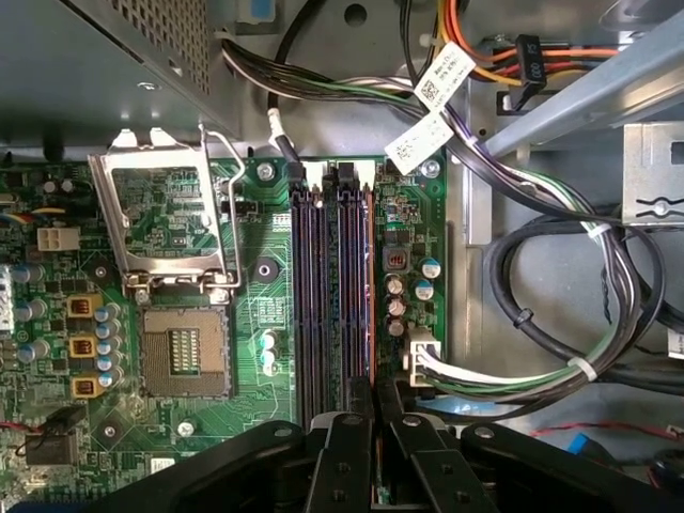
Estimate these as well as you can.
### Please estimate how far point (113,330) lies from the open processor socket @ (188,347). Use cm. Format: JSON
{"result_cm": 3.4}

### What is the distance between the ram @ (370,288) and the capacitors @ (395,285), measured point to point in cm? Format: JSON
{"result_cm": 1.1}

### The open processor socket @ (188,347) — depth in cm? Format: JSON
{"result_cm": 19.2}

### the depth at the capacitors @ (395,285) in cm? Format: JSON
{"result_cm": 17.7}

